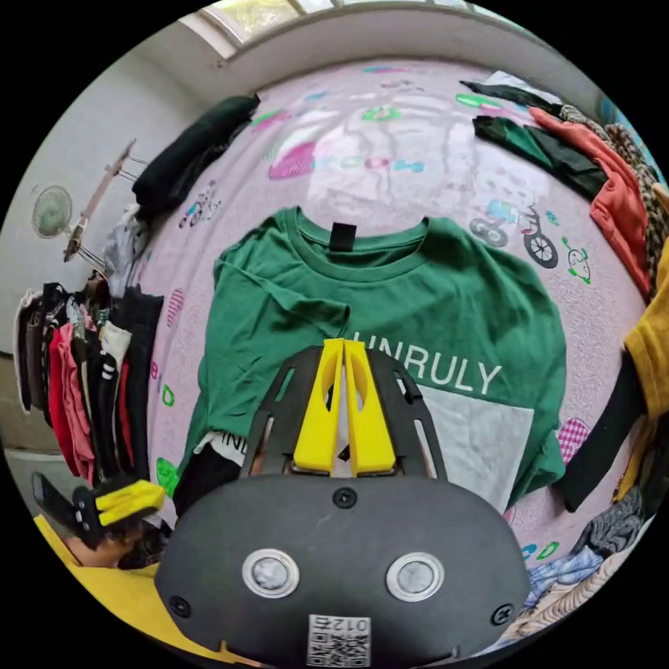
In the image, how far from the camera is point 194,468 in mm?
327

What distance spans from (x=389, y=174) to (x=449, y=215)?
147 mm

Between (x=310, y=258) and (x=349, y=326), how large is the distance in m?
0.134

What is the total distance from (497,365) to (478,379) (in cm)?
2.9

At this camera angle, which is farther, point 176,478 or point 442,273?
point 176,478

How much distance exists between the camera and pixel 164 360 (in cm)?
42.0

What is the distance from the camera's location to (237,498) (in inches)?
1.55

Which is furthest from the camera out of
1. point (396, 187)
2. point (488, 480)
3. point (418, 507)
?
point (396, 187)

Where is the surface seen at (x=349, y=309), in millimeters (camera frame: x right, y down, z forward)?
(19, -33, 262)

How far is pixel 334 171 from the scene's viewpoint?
1.141ft

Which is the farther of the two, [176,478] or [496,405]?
[176,478]

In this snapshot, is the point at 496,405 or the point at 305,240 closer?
the point at 496,405

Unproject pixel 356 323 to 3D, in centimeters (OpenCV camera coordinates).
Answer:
(2.9, -1.5, 26.4)

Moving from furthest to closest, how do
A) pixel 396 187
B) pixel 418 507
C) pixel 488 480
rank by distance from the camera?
1. pixel 396 187
2. pixel 488 480
3. pixel 418 507

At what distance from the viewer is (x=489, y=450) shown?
0.582ft

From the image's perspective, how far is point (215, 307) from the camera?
0.333m

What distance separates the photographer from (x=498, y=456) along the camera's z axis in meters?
0.172

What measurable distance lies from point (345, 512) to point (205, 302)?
0.455 m

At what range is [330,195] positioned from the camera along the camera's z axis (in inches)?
13.21

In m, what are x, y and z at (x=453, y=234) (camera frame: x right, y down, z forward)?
(0.158, -0.134, 0.225)

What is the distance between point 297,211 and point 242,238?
0.434ft

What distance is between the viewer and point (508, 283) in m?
0.199

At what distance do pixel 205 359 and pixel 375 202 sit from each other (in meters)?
0.402
